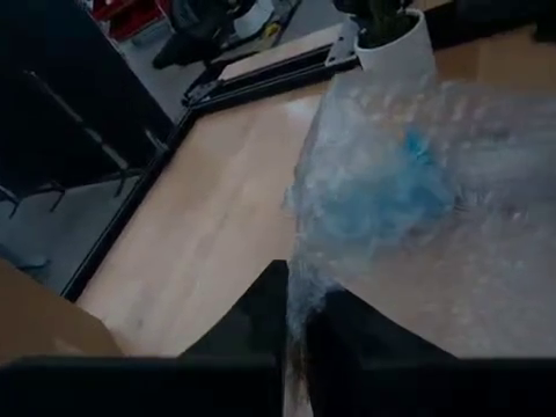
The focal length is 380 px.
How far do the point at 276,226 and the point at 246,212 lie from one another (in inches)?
2.24

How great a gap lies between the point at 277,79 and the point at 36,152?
2.189m

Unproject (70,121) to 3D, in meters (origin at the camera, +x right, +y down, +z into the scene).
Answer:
(-1.147, -0.483, 1.989)

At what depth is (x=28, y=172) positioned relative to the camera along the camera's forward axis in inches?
93.34

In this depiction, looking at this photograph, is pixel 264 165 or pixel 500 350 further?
pixel 264 165

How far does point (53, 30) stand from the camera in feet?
5.339

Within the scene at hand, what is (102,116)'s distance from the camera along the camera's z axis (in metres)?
1.923

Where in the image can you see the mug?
[403,187]

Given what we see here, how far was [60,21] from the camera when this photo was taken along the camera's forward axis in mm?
1594

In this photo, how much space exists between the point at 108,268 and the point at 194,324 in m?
0.212

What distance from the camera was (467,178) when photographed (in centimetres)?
31.4

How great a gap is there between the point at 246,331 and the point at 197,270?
373 mm

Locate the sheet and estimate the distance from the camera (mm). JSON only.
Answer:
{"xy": [482, 291], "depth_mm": 263}

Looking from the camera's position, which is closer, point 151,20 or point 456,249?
point 456,249

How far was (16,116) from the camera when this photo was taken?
202.8cm

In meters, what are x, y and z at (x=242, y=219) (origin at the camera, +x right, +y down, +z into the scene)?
(-0.043, 0.013, 0.447)

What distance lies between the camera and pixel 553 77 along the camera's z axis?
37.6 cm

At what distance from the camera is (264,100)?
64.1cm

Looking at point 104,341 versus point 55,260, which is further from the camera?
point 55,260
